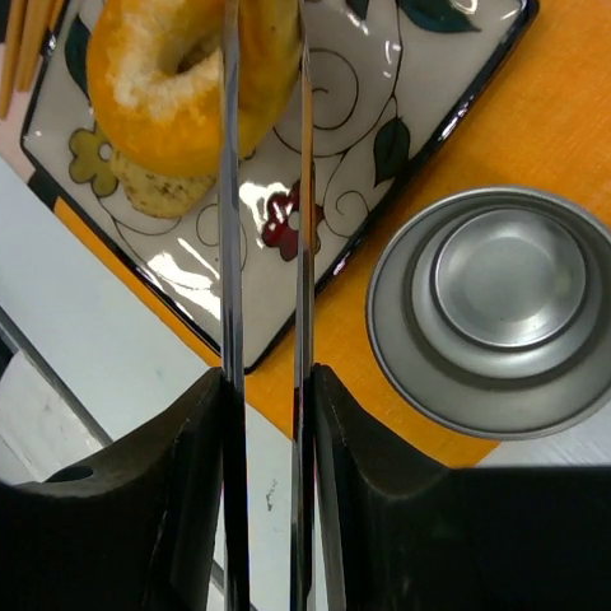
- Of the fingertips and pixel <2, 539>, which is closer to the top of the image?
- the fingertips
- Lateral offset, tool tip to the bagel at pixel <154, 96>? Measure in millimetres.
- left: 45 mm
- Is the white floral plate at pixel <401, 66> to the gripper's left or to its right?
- right
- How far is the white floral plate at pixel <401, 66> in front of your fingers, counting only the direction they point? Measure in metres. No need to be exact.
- 0.13 m
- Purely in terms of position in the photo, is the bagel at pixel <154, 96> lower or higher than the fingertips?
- higher
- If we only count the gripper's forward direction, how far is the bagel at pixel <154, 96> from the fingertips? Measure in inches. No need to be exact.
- 4 in
